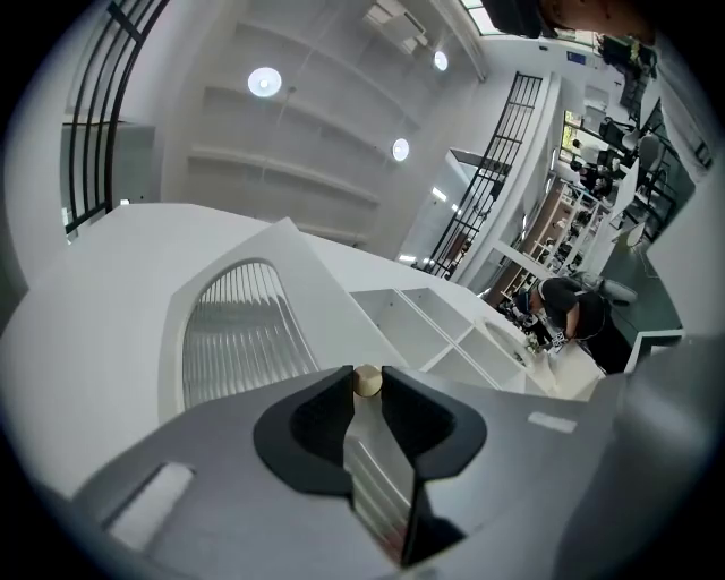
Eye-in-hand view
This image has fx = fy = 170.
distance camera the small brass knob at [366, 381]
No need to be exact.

It's about 0.10 m away.

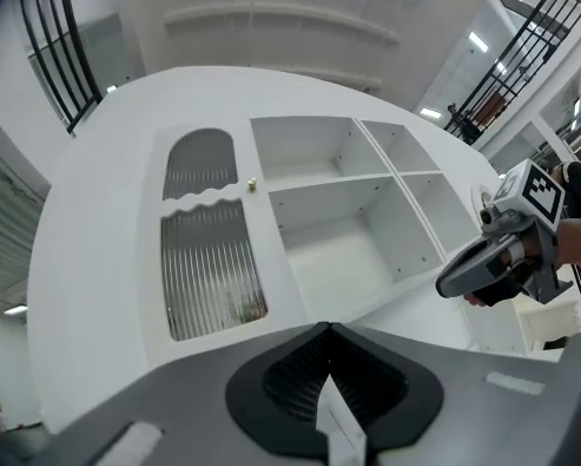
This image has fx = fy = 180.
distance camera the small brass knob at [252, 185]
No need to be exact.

It's about 0.39 m away.

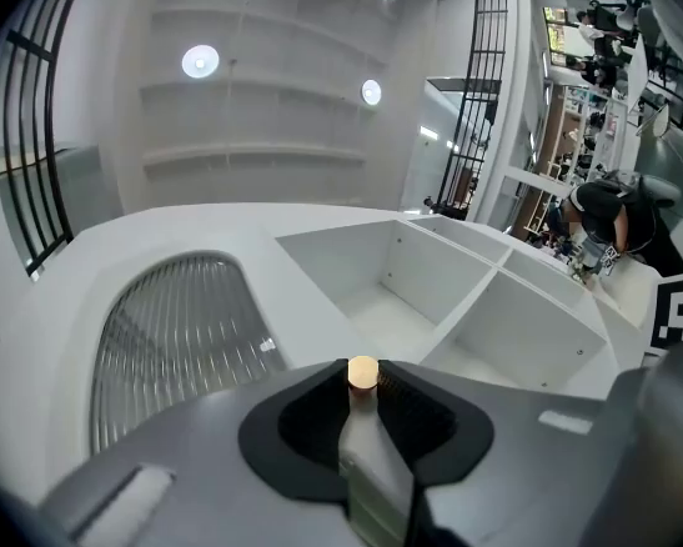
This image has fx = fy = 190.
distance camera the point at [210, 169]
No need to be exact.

It's about 2.90 m away.

